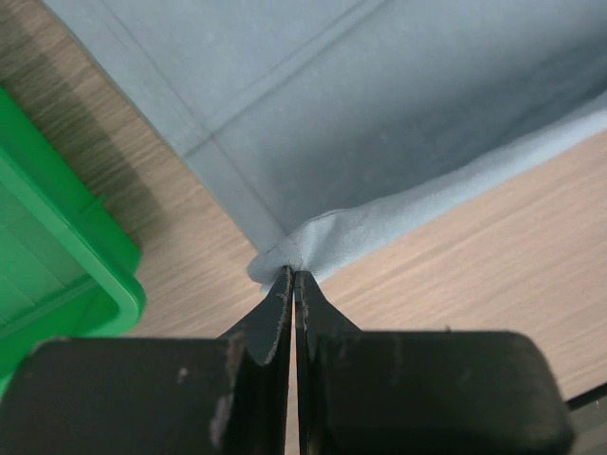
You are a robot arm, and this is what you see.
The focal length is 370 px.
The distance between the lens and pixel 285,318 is 9.4 cm.
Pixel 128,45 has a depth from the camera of 20.1 cm.
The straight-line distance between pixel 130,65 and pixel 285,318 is 18.2 cm.
